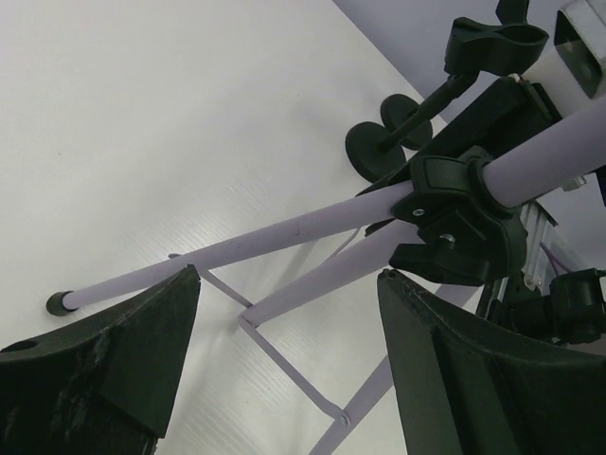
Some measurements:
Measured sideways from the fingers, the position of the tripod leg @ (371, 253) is 4.2 centimetres to the right.
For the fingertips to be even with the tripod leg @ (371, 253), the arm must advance 4.0 centimetres.
